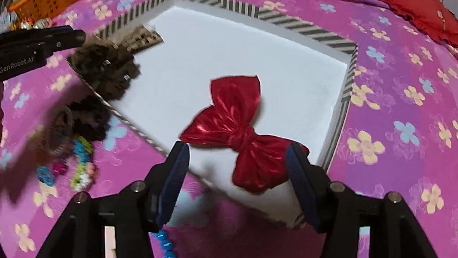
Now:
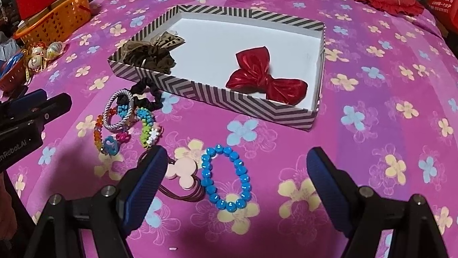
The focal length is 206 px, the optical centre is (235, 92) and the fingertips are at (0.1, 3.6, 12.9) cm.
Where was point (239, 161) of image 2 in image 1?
[172, 253]
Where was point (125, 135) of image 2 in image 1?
[62, 165]
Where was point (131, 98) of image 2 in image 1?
[71, 121]
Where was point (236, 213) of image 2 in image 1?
out of view
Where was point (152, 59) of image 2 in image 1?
[111, 65]
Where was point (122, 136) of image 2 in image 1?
[59, 166]
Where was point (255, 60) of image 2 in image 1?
[237, 97]
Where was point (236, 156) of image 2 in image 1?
[170, 246]
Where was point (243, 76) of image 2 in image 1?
[211, 122]
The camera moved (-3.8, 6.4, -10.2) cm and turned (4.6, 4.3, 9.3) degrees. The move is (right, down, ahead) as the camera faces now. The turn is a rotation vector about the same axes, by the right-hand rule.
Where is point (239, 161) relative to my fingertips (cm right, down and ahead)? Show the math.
Same point in image 1: (172, 253)
Lens distortion: too large to triangulate
Estimated depth ≈ 19.8 cm
Right of the camera ≈ 0.4 cm
Down from the camera ≈ 6.8 cm
Offset = (right, down, depth) - fingertips = (0.4, 6.8, 19.8) - (0.1, 3.6, 12.9) = (0.3, 3.2, 6.9) cm
If I closed now, would that point be between the fingertips? no
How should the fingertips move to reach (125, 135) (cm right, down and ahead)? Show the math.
Same point in image 1: (62, 165)
Lens distortion: too large to triangulate
Estimated depth ≈ 22.5 cm
Right of the camera ≈ -13.5 cm
Down from the camera ≈ 5.2 cm
Offset = (right, down, depth) - fingertips = (-13.5, 5.2, 22.5) - (0.1, 3.6, 12.9) = (-13.6, 1.6, 9.6) cm
If I closed now, would that point be between the fingertips? no
